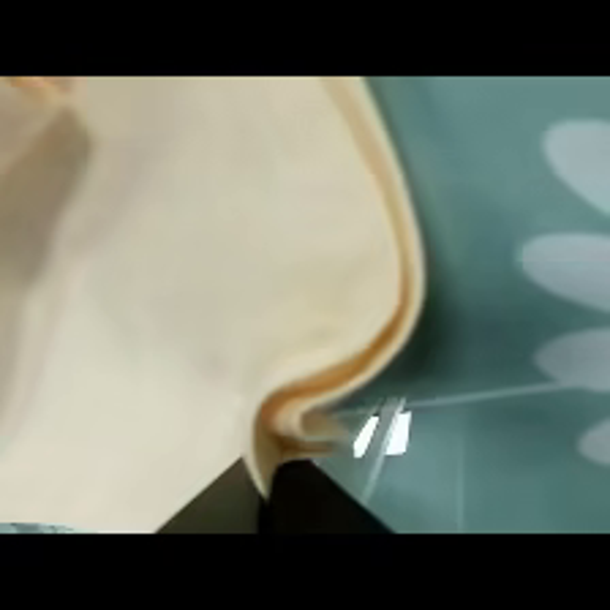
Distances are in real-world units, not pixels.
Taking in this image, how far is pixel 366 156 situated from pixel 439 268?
30 mm

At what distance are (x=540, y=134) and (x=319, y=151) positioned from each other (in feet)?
0.147

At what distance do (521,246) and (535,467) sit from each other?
0.199 ft

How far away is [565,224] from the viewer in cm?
12.1

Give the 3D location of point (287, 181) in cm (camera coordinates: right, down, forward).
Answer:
(0.5, -3.7, 14.5)

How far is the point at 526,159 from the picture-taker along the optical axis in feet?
0.387

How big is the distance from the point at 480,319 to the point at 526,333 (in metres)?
0.010

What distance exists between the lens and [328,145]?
13.6cm

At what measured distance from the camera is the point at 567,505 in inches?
6.22

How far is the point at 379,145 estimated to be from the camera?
0.427 ft

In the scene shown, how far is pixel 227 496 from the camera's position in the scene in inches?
5.88

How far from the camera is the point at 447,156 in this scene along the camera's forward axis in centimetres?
12.5

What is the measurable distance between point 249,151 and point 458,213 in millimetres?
50

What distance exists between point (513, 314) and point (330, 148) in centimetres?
5.4

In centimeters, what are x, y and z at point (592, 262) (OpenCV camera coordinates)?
(6.4, -1.5, 12.2)

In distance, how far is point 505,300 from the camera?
136mm

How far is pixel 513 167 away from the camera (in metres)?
0.120

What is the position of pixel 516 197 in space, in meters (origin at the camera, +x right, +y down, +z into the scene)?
(0.049, -0.028, 0.123)
